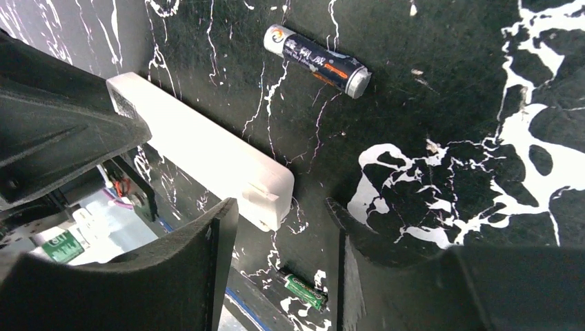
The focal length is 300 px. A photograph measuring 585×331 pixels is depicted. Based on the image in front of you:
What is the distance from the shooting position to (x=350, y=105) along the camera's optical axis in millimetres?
115

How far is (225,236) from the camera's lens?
0.115 m

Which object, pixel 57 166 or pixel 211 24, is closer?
pixel 211 24

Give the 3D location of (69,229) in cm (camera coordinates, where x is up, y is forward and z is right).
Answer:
(-13.7, 65.9, -49.8)

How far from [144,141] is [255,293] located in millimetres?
178

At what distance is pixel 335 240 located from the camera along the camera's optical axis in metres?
0.092

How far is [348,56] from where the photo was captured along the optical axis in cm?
10.3

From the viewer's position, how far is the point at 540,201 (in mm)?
90

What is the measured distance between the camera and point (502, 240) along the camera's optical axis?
0.103 meters

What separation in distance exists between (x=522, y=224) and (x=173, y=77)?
0.187 meters

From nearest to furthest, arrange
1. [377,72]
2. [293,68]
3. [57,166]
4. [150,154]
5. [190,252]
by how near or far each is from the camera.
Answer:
[190,252]
[377,72]
[293,68]
[57,166]
[150,154]

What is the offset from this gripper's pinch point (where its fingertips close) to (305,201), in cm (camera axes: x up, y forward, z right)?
(0.0, 1.4, 1.4)

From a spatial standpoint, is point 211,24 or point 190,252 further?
point 211,24

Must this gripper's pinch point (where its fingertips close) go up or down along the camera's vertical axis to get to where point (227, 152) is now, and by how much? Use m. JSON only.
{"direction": "up", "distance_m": 0.026}

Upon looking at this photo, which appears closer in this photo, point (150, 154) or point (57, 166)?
point (57, 166)

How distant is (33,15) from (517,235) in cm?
40.7

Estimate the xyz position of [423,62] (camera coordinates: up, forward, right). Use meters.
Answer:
(0.032, 0.091, 0.040)

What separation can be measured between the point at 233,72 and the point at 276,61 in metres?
0.030

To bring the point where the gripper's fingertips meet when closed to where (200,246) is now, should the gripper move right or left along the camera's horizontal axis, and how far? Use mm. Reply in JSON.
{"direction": "left", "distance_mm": 19}

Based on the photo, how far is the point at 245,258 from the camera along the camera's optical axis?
0.844 feet

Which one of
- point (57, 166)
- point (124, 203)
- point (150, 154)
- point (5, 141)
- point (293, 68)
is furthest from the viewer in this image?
point (124, 203)

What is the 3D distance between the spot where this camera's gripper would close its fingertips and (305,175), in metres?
0.020

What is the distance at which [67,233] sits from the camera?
0.654 meters

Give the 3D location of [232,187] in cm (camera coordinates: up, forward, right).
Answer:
(-1.0, 16.2, -3.2)

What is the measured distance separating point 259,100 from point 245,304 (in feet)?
0.861

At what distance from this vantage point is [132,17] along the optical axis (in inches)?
7.02

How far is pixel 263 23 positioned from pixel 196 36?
4.8 centimetres
